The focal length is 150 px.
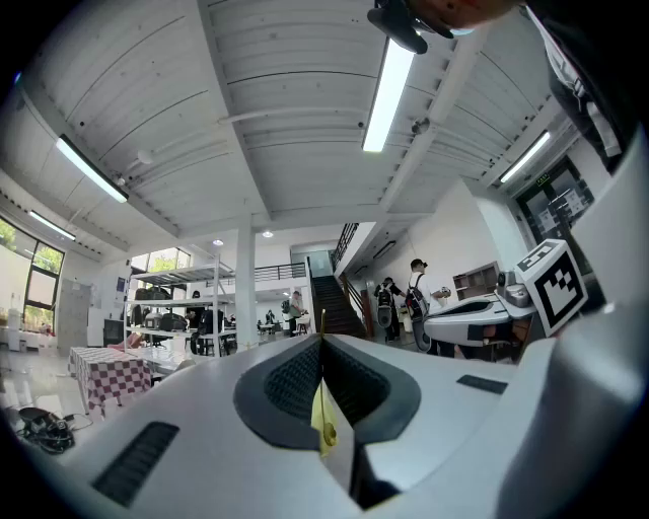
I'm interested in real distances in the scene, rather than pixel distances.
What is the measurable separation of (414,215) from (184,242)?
4511 mm

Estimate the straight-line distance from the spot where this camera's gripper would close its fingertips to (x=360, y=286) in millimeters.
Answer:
5360

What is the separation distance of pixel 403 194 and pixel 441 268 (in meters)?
1.772

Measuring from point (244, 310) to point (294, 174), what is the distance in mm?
1947

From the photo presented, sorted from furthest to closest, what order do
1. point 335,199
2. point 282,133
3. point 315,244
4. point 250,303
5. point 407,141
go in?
point 315,244
point 335,199
point 250,303
point 407,141
point 282,133

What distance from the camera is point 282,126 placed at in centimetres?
119.9

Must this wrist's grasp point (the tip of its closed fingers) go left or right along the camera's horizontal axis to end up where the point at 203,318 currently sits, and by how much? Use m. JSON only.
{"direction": "left", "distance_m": 1.319}

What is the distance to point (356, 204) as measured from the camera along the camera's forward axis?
2613 mm

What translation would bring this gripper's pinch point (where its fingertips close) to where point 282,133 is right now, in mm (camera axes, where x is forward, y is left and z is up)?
(1164, 406, 1348)

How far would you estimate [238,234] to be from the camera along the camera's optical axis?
227.3 centimetres

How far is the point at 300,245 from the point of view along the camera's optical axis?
6420 mm

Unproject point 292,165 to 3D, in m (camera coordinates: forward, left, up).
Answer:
(1.697, 0.356, 1.163)

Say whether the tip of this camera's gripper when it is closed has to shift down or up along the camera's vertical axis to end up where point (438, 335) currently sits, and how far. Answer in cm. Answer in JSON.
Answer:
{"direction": "down", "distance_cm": 3.4}

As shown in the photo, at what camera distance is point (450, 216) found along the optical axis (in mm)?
2350

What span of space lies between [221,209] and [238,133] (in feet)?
4.581

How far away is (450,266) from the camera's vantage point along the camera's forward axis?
2513 mm

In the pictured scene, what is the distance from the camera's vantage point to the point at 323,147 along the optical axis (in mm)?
1505

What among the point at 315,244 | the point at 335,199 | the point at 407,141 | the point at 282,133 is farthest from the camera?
the point at 315,244

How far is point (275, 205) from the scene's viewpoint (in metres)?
2.346

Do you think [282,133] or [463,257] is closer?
[282,133]

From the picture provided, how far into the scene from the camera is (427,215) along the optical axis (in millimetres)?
2712

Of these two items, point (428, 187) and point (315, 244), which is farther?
point (315, 244)

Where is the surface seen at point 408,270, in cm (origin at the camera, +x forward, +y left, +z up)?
(385.6, -237.9, -29.0)

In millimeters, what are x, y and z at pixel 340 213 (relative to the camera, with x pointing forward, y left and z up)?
(2551, -323, 797)

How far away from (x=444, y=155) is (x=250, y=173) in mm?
2613

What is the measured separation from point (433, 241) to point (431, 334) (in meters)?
3.617

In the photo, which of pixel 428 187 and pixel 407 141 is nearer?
pixel 407 141
